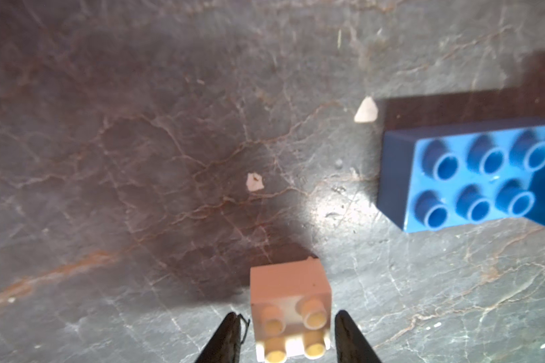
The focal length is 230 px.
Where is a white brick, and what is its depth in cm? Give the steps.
Pixel: (289, 302)
Edges: (252, 316), (331, 307)
Apparent size = √((331 − 252)² + (316 − 307)²) = 80 px
Actual size ≈ 3.1 cm
Distance from the camera = focal length × actual size / apparent size = 230 × 3.1 / 80 = 8.9 cm
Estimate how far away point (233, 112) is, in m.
0.08
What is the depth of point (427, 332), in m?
0.14
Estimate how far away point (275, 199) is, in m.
0.09
